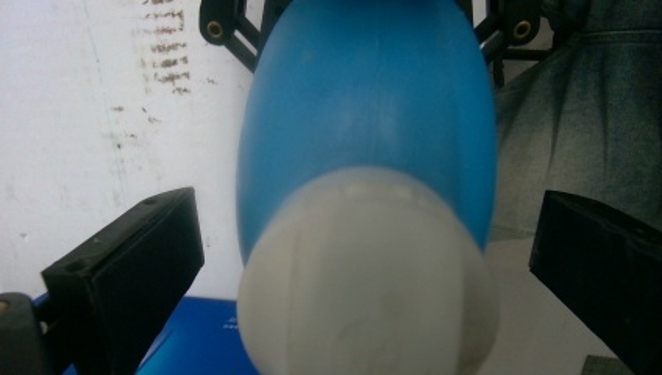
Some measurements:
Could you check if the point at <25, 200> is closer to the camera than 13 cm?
nope

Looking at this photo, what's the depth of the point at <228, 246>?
Approximately 31.1 cm.

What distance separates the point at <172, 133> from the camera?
It's 28.4 cm away.

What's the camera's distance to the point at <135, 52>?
That's 26.6 cm.

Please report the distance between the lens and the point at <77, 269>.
Around 6.0 cm.

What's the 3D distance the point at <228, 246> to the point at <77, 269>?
Looks like 25.9 cm.

